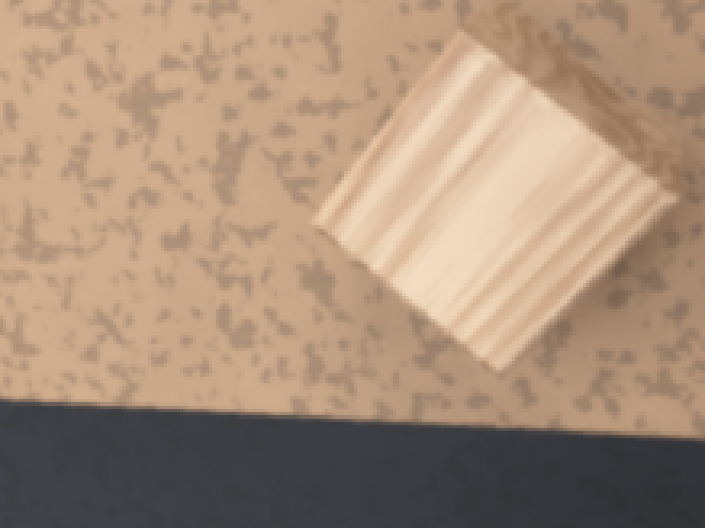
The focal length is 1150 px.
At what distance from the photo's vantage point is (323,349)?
0.184 m

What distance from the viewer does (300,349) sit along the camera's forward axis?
185 mm

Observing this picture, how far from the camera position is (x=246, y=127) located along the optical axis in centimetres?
17.4

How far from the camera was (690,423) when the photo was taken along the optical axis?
172 millimetres

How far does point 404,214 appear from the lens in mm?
139

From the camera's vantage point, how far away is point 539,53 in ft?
0.474

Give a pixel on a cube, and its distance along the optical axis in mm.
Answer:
[503,188], 135 mm
